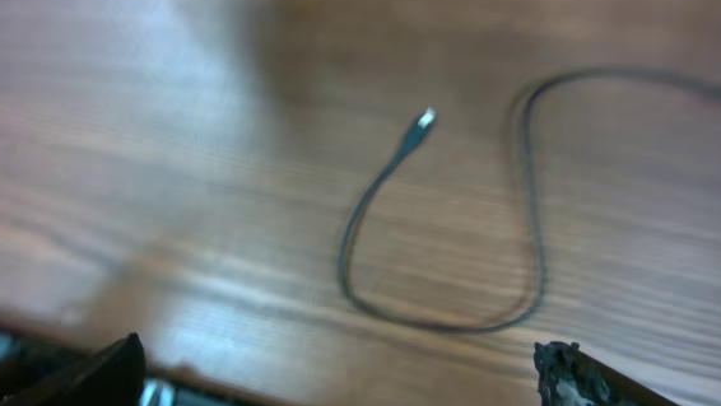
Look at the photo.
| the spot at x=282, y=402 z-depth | 0.368 metres |
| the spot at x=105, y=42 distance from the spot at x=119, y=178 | 0.127 metres |
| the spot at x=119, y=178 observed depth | 0.378 metres |
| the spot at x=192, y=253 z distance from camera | 0.372 metres |
